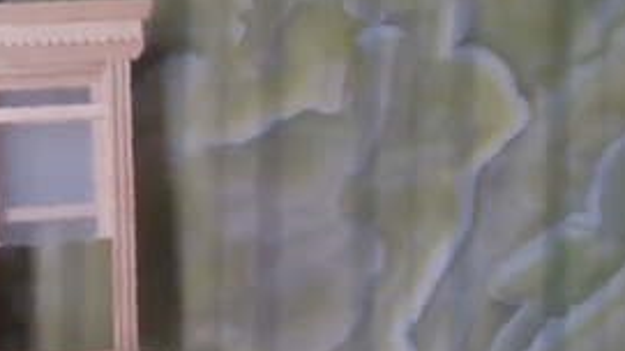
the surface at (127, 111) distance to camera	41.4 cm.
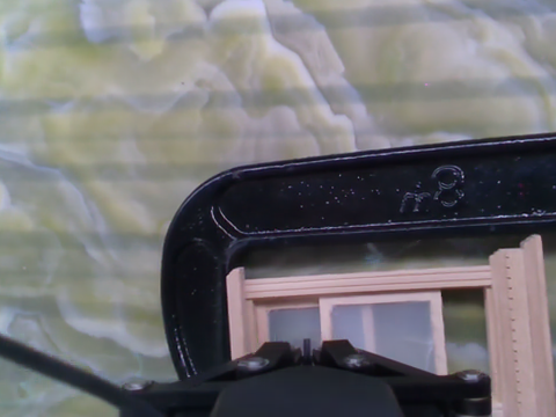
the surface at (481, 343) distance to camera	25.2 cm.
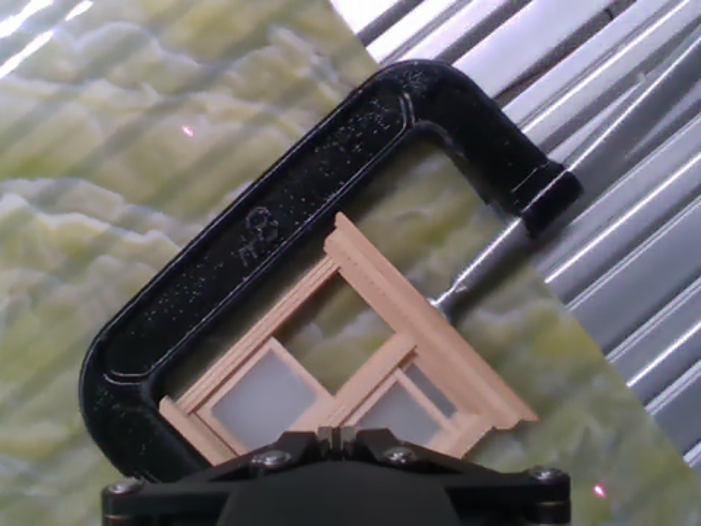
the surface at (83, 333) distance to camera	38.2 cm.
